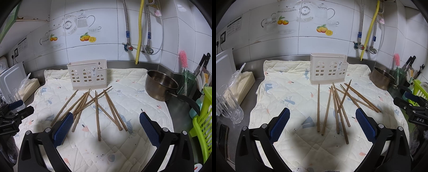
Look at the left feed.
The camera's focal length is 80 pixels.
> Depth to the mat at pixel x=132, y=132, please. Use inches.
8.6 inches
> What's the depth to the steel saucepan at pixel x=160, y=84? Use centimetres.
28.2 centimetres
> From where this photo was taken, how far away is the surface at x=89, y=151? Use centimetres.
17.4 centimetres
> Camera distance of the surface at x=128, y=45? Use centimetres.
38.0 centimetres
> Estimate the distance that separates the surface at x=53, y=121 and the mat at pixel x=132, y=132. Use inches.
11.3 inches
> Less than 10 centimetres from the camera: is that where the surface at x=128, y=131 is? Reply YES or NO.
NO
